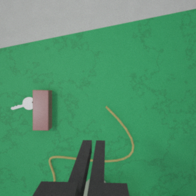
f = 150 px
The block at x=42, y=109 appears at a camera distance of 318 mm.
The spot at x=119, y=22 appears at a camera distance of 1130 mm.
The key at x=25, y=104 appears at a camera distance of 340 mm.
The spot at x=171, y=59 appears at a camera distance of 338 mm.
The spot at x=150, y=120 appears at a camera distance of 345 mm.
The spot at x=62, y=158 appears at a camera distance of 349 mm.
